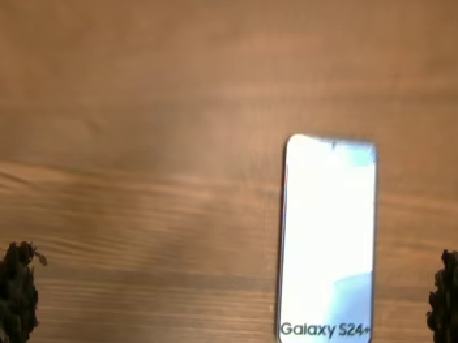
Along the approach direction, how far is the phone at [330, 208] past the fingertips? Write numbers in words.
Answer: Twenty-one centimetres
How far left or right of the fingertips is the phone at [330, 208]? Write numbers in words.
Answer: Right by seven centimetres
